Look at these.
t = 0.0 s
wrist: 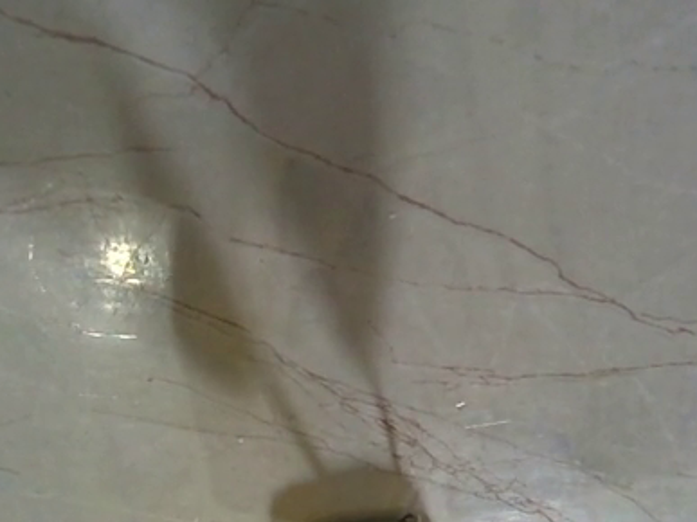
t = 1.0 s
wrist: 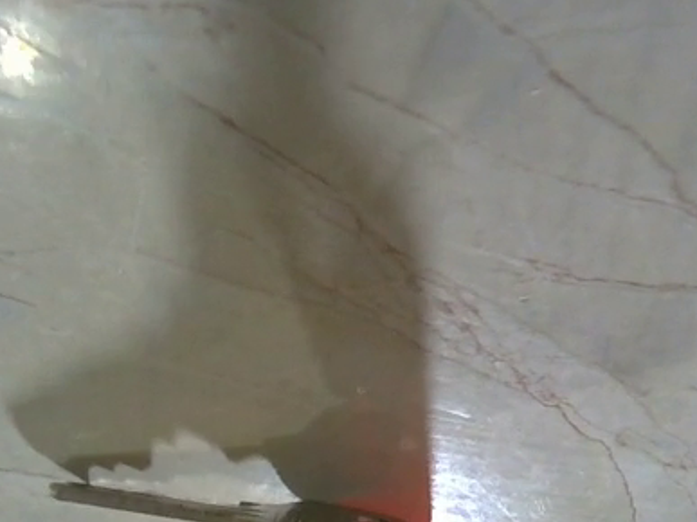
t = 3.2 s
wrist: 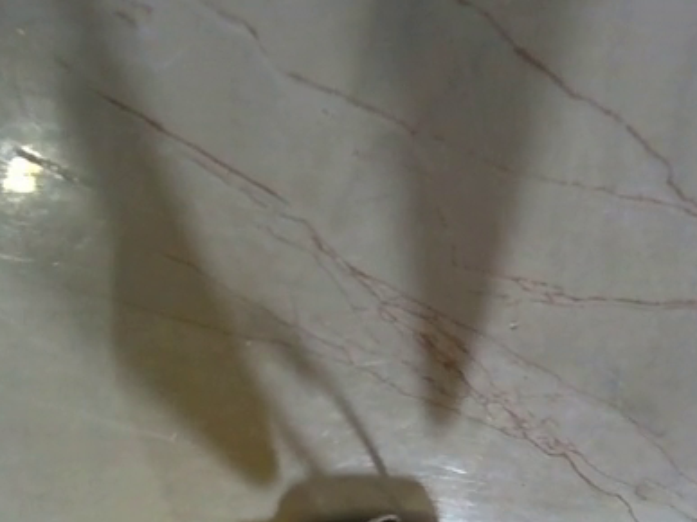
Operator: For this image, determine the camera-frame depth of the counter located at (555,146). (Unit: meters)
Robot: 0.065 m
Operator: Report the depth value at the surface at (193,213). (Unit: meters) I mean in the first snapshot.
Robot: 0.075 m
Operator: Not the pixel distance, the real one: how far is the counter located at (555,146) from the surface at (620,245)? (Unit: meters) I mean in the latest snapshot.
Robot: 0.014 m
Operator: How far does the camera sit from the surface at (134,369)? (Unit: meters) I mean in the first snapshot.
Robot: 0.084 m
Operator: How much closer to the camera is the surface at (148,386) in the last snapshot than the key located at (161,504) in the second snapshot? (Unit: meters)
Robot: 0.037 m
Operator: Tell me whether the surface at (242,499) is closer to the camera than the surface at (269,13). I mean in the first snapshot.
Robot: no
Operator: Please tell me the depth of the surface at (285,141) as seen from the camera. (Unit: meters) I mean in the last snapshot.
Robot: 0.062 m
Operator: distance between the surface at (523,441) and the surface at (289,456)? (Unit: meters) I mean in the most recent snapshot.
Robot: 0.029 m
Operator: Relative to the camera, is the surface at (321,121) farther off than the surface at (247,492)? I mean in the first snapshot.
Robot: no
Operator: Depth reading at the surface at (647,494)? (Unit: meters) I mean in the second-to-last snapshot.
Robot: 0.121 m
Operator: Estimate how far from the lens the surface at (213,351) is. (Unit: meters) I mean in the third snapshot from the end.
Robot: 0.083 m
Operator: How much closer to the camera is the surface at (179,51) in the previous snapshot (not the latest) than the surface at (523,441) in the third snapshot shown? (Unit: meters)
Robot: 0.023 m
